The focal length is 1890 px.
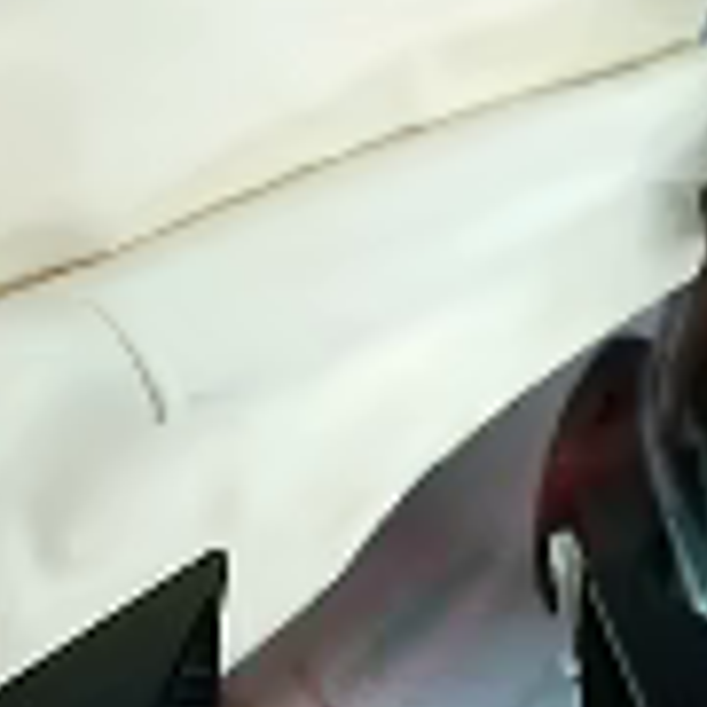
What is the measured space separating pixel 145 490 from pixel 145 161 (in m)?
0.076

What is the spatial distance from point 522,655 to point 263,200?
13.25 inches

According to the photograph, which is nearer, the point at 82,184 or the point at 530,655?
the point at 82,184

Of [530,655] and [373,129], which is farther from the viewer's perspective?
[530,655]

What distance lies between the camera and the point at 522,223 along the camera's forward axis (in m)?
0.587

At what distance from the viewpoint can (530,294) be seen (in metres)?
0.610

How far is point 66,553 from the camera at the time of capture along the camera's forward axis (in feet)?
1.320

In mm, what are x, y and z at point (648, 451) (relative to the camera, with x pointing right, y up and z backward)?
(132, -44, -845)

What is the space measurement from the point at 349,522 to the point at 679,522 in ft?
1.360

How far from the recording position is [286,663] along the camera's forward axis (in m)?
0.566

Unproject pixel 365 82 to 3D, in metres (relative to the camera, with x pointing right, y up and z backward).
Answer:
(0.003, 0.069, -0.479)

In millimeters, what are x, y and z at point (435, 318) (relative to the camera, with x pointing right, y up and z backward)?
(24, 10, -546)

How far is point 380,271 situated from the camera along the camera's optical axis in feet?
1.666

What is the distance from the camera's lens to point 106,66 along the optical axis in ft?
1.245

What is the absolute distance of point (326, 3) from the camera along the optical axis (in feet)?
1.486

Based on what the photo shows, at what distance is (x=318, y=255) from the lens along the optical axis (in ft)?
1.568

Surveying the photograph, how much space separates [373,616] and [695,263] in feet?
0.796

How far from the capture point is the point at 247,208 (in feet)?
1.481

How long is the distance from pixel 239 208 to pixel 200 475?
6.3cm

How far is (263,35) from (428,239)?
4.59 inches

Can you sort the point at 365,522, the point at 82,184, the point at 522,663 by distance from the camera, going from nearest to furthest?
the point at 82,184, the point at 365,522, the point at 522,663

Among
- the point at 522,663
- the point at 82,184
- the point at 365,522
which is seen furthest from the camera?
the point at 522,663

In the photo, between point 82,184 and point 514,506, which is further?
point 514,506
